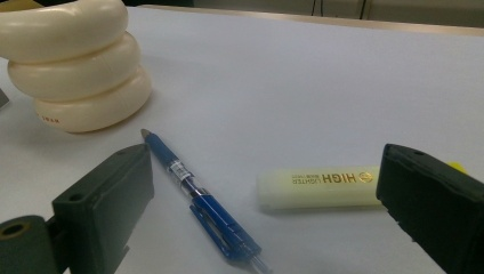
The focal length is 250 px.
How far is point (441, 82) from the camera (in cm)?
23.3
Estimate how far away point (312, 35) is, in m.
0.342
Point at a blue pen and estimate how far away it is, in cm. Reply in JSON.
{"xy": [200, 194], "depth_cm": 14.7}
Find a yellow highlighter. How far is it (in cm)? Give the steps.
Position in the image: (317, 187)
Opposite edges: (317, 168), (319, 207)
Apparent size = √((319 - 317)² + (207 - 168)²) = 39 px
Real size ≈ 2.2 cm
Depth = focal length × real size / apparent size = 250 × 2.2 / 39 = 14.1 cm
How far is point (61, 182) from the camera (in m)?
0.177
